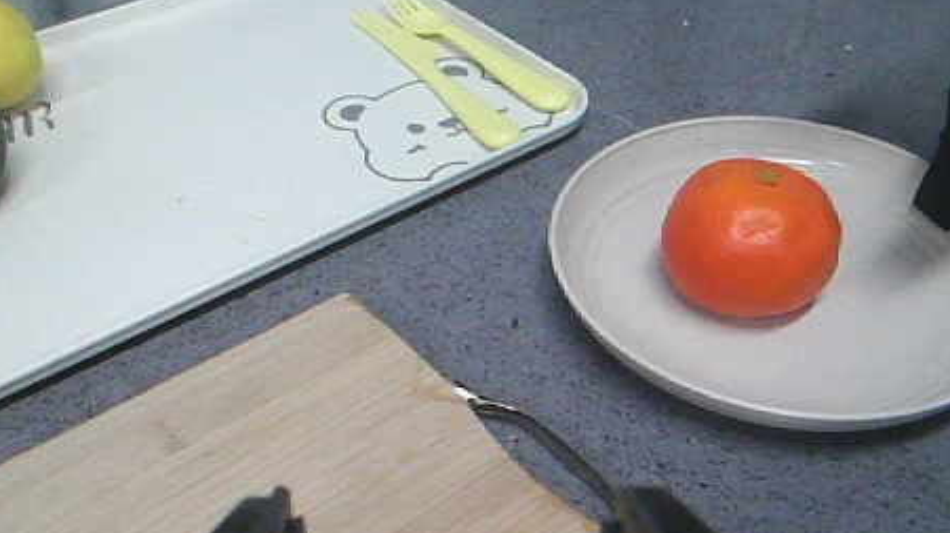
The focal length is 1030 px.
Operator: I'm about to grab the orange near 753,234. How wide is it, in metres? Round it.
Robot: approximately 0.07 m
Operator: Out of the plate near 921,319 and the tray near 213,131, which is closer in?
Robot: the plate
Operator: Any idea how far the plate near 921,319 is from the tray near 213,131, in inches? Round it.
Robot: approximately 14 in
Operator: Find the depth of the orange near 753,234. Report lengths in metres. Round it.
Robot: approximately 0.41 m
